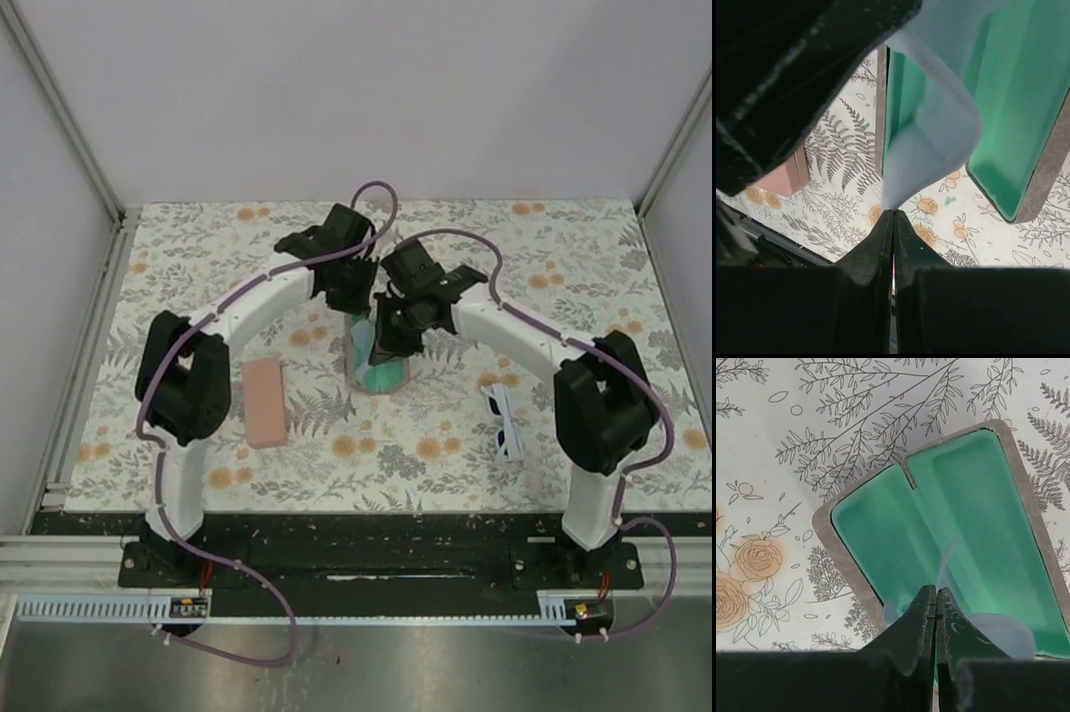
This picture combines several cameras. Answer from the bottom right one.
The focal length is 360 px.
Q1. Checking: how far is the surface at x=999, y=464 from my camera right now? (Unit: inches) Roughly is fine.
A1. About 7 in from the camera.

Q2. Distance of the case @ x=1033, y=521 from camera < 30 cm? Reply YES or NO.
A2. YES

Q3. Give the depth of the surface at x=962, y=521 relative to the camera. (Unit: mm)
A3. Its depth is about 226 mm.

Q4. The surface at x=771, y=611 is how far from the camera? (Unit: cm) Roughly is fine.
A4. 25 cm or so.

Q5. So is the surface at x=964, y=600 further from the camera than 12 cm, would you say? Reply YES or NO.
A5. YES

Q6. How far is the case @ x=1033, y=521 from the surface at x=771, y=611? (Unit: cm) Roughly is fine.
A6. 18 cm

